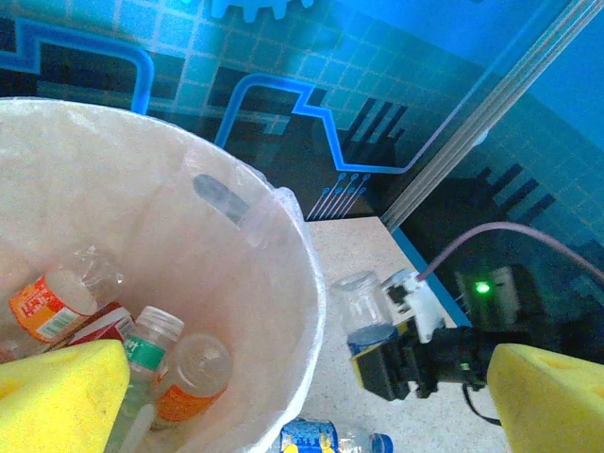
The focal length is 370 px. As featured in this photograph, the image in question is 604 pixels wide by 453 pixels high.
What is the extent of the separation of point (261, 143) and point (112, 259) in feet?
0.912

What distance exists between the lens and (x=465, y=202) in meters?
0.825

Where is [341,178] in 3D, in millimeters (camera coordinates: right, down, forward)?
(78, -94, 734)

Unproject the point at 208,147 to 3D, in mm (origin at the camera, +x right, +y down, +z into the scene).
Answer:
(-77, -64, 300)

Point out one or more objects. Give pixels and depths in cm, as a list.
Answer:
- blue-capped bottle [326, 439]: 43.1 cm
- bin [283, 283]: 27.8 cm

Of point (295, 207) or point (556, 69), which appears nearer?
point (295, 207)

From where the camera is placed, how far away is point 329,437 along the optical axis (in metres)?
0.434

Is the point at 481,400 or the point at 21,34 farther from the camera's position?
the point at 481,400

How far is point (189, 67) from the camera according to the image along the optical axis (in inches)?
16.18

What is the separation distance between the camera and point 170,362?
0.314 metres

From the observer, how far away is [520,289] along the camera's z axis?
305mm

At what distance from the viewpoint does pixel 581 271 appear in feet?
2.187

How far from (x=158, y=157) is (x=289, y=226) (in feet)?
0.414

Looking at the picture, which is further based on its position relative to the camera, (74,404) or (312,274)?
(312,274)

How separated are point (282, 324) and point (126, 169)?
0.598 feet

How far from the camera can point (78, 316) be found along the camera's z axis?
342 millimetres

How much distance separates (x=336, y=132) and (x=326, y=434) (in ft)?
1.466

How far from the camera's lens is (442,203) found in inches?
34.26
